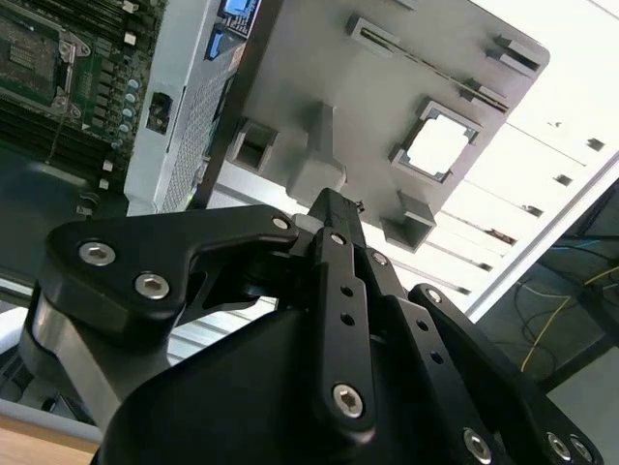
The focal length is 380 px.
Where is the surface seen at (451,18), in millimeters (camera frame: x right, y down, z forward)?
(113, -167, 299)

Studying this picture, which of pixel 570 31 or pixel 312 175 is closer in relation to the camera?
pixel 312 175

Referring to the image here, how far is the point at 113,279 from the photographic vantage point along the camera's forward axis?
69mm

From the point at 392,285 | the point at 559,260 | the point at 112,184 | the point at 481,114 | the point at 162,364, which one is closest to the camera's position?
the point at 162,364

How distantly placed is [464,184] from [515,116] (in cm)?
7.5

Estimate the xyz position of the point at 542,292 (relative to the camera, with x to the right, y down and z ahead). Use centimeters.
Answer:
(91.9, 24.1, 148.8)

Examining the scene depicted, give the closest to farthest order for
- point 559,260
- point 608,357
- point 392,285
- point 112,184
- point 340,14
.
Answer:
point 392,285 < point 340,14 < point 112,184 < point 559,260 < point 608,357

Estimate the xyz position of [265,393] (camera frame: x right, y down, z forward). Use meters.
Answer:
(-0.007, 0.028, 0.066)

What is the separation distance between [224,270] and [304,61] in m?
0.264

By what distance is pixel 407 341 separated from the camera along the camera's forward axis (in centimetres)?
8.6

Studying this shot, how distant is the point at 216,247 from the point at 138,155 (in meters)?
0.128

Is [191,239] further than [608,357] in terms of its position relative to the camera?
No

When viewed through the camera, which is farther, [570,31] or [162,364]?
[570,31]

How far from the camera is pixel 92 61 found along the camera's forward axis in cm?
31.3

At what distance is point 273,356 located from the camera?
0.074 meters

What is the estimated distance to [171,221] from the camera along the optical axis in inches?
3.62

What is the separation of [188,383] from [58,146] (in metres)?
0.375

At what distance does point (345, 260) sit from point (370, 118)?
260 millimetres

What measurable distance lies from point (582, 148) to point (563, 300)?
140.7cm

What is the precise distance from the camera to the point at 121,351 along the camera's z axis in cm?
6.9

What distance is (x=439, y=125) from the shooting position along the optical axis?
32.9cm

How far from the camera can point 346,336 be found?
0.255 ft

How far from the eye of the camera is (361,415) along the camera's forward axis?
6.2 cm
